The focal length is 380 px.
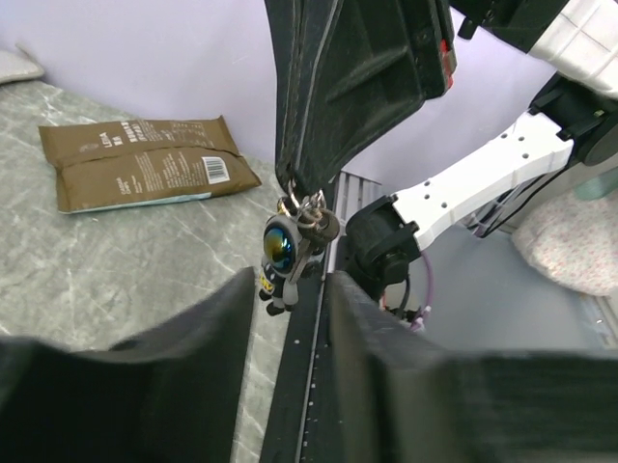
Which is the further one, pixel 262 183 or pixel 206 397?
pixel 262 183

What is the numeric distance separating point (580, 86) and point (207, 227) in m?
0.48

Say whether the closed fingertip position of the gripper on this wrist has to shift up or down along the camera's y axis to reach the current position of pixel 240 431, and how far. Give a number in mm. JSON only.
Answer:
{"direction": "down", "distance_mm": 178}

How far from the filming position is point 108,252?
46.4cm

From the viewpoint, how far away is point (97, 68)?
67.6 cm

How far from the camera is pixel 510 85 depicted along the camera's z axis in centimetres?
60.6

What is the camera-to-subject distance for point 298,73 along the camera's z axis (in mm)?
131

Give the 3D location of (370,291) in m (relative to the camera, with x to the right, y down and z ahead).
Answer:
(0.081, 0.075, 0.491)

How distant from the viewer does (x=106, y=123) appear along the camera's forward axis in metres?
0.60

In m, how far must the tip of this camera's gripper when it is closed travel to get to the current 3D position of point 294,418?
0.30

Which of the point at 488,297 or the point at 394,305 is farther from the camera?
the point at 488,297

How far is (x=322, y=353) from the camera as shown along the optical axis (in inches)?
18.09

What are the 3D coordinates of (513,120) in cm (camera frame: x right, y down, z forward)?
(35.2, -19.5, 64.3)

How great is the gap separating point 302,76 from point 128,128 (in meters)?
0.55

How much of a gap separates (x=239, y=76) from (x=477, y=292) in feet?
1.79

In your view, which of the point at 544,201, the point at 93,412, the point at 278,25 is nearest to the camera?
the point at 93,412

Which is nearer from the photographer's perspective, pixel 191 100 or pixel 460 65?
pixel 460 65

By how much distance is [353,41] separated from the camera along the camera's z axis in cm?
14.7

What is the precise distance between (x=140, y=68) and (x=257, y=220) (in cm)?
35.9

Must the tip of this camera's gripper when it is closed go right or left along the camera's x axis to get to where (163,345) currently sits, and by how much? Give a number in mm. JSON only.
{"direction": "left", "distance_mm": 23}

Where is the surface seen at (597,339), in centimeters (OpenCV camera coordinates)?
(50.4, 18.3, 65.0)

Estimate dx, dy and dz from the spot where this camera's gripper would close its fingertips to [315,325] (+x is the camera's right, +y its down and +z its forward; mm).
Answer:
(16, 100, 338)

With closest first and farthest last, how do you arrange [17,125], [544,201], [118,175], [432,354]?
[432,354]
[118,175]
[17,125]
[544,201]

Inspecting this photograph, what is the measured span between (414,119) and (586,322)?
0.48 meters

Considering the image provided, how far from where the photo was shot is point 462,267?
66.3 centimetres

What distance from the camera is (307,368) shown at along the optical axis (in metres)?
0.44

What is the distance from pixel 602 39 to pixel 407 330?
34.9 cm
